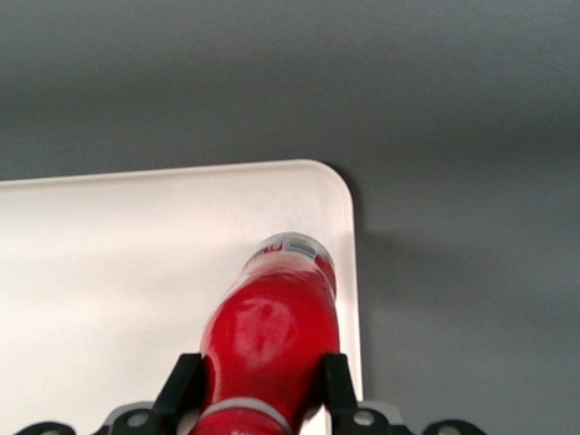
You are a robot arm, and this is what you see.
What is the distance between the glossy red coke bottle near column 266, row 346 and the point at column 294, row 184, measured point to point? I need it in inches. 8.4in
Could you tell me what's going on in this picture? A black gripper has its fingers on either side of a shiny red bottle over the corner of a pale tray on a grey surface.
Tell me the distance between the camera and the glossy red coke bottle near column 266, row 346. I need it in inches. 5.6in
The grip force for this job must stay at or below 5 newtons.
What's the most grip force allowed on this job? The grip force limit is 5 newtons.
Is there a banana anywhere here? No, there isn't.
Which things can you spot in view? I can see a shiny red bottle, a pale tray, a grey surface and black gripper fingers.
